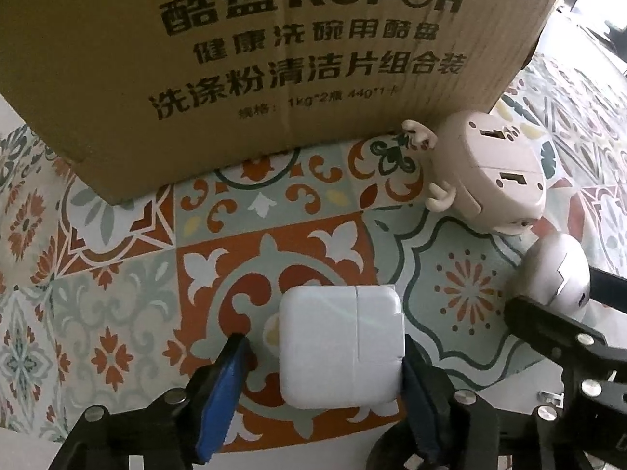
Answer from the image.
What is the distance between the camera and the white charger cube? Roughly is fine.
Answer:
10 cm
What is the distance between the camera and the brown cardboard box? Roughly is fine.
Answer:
7 cm
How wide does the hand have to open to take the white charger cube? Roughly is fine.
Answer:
4 cm
